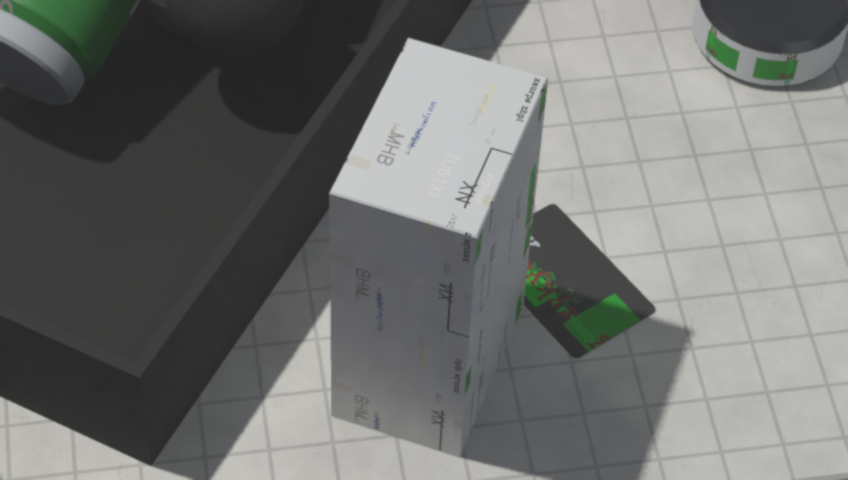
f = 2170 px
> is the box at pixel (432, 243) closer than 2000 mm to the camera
Yes.
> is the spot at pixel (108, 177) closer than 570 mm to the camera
No.
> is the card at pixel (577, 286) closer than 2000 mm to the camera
Yes.
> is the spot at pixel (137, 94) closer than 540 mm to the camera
No.
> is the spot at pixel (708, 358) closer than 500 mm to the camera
No.
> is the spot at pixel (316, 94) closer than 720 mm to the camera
No.
